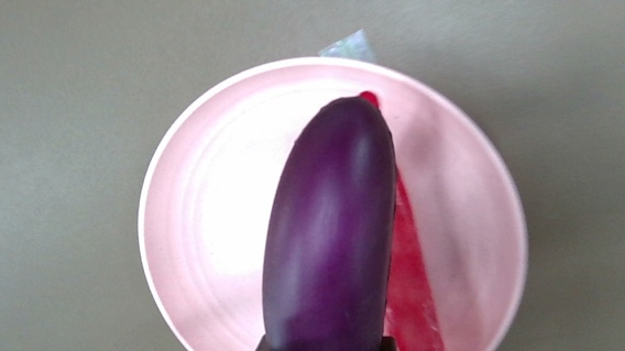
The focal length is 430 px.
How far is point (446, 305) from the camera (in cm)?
23.4
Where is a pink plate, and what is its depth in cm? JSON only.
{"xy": [215, 168], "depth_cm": 22.9}
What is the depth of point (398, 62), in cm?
21.0
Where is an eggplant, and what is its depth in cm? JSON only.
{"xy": [330, 227], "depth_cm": 11.7}
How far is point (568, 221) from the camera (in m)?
0.222
